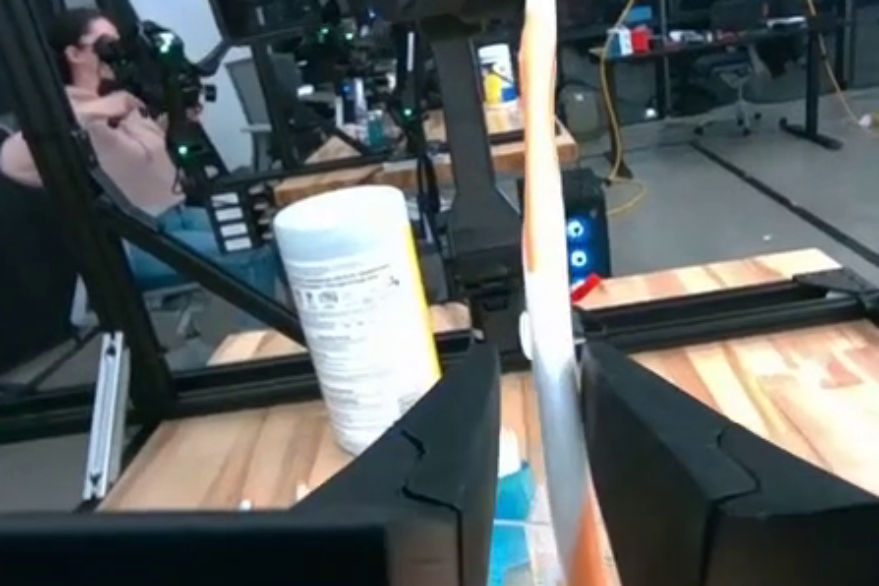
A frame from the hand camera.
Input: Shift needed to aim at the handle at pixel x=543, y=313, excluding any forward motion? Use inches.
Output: Left: 0.0in, then up: 0.3in.
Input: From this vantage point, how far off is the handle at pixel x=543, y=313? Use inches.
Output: 4.6in.
